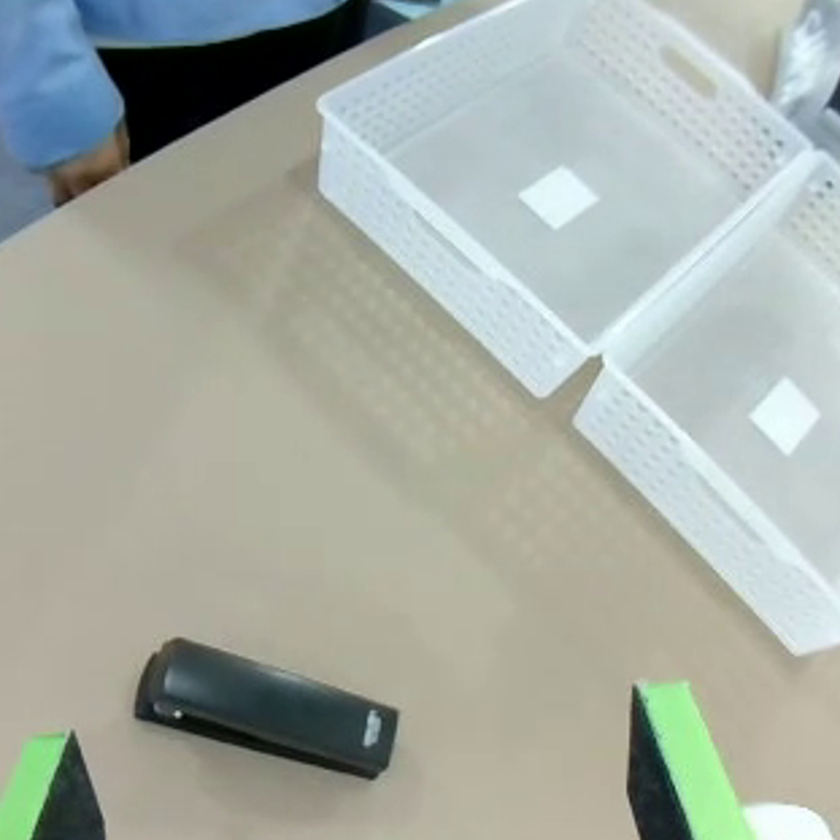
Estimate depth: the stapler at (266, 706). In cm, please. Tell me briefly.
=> The estimated depth of the stapler at (266, 706) from the camera is 41.4 cm.
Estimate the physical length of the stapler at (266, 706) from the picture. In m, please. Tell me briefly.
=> A ruler laid along the stapler at (266, 706) would read about 0.116 m.
